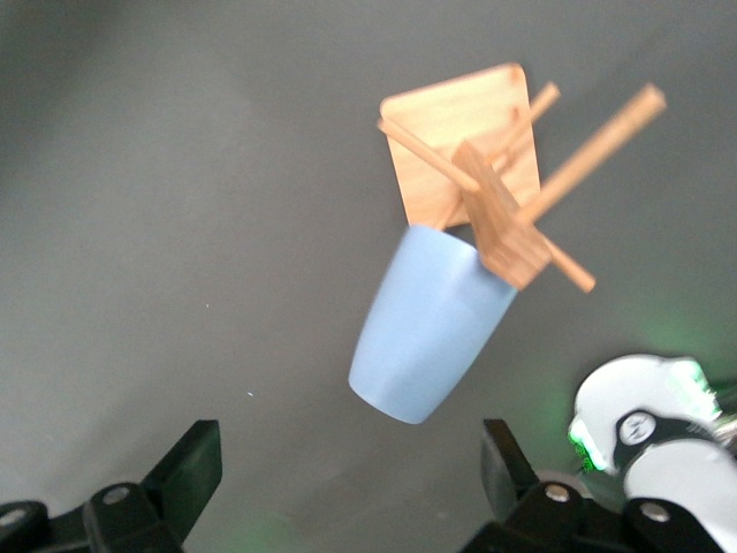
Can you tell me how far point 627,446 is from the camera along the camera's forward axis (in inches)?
19.81

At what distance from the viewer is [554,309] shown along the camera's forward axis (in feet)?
1.943

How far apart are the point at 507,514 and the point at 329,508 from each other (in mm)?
762

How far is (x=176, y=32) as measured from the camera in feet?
1.685

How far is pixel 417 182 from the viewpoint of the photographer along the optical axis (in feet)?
1.779

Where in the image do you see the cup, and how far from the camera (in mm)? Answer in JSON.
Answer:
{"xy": [432, 328], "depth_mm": 242}

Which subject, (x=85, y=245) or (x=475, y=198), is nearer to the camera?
(x=475, y=198)

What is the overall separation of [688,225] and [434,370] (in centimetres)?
45.9

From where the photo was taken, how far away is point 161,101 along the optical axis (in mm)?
547

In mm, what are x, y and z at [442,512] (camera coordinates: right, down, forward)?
(122, 400, 758)

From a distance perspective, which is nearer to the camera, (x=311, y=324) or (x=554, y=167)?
(x=554, y=167)

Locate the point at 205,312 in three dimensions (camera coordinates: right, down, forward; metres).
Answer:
(-0.246, 0.051, 0.658)

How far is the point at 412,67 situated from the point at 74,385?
2.399 feet

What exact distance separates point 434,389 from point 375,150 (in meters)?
0.361

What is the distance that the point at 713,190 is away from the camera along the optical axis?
0.511 metres

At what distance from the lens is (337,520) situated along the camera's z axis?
2.615 feet

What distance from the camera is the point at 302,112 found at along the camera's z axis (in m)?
0.532

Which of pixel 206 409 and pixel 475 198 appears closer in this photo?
pixel 475 198
